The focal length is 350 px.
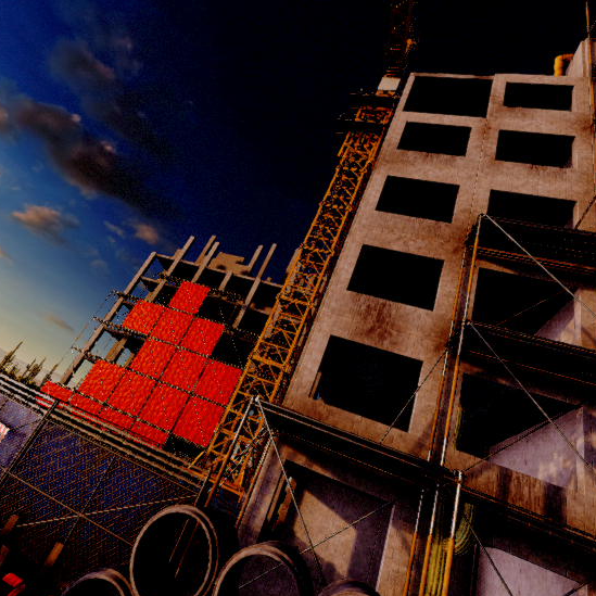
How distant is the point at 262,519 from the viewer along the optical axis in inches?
344

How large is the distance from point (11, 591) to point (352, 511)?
13.8 meters

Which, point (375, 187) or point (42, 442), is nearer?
point (42, 442)

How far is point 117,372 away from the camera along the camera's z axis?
116 feet

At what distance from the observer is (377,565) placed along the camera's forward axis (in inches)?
566

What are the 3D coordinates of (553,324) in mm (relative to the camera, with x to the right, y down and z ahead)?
(9517, 980, 13576)

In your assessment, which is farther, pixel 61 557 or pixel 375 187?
pixel 375 187

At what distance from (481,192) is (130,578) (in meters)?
15.6

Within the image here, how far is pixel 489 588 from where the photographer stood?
41.6 ft

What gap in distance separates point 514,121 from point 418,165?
5158mm

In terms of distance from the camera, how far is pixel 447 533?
27.3 ft

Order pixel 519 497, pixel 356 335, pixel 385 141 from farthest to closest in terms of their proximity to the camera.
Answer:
1. pixel 385 141
2. pixel 356 335
3. pixel 519 497

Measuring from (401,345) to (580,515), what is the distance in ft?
18.1

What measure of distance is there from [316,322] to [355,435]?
18.2ft

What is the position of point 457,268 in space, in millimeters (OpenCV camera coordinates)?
(5460, -1008, 12316)

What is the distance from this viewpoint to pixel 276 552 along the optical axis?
179 inches

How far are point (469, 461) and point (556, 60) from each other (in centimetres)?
2357

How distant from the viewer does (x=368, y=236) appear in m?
13.5

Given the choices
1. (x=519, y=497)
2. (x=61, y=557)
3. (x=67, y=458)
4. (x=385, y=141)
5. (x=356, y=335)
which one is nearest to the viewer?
(x=61, y=557)

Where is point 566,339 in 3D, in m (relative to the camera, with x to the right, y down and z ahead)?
(9.06, 1.40, 12.31)

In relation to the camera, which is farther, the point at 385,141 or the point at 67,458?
the point at 385,141

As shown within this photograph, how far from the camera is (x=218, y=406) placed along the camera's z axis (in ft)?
107

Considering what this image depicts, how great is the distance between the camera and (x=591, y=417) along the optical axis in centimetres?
945
